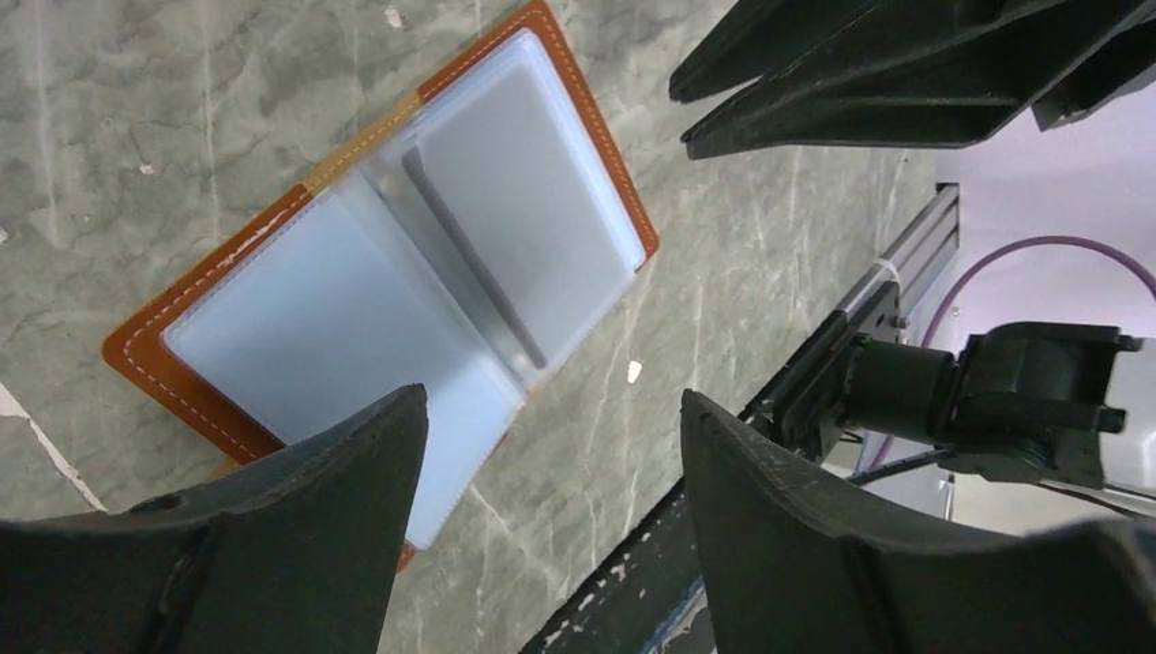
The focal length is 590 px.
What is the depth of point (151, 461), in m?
0.136
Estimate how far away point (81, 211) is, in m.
0.121
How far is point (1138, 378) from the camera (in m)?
0.292
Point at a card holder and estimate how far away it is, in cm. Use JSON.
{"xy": [435, 266], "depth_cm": 17.2}
